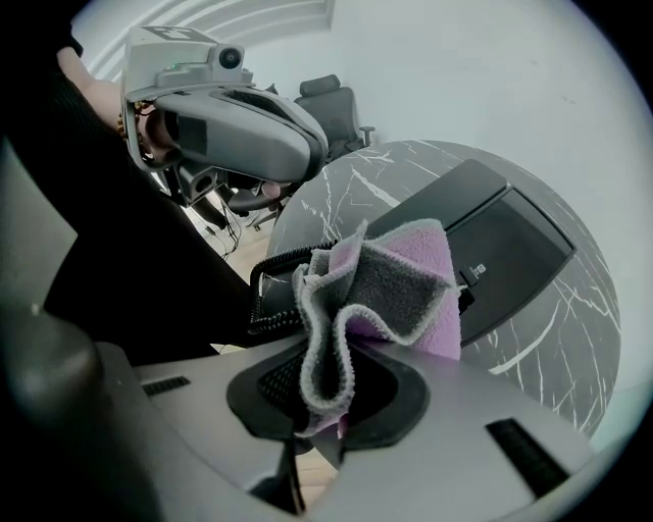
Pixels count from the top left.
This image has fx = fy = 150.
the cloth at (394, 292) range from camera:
7.9 centimeters
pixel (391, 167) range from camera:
31.0 centimeters
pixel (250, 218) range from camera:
143.7 centimeters
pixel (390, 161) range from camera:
32.9 centimeters
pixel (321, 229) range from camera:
23.0 centimeters
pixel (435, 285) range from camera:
7.1 centimeters
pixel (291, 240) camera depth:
23.1 centimeters
